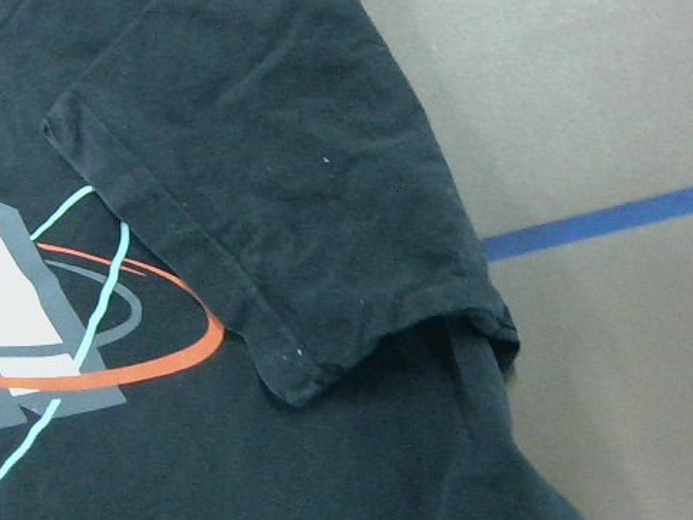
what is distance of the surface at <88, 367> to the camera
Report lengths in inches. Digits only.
11.8
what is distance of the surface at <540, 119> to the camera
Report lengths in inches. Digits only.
10.7
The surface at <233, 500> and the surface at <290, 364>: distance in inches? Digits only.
2.5
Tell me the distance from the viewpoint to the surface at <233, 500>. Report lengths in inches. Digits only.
10.8
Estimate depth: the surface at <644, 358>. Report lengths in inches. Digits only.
9.8
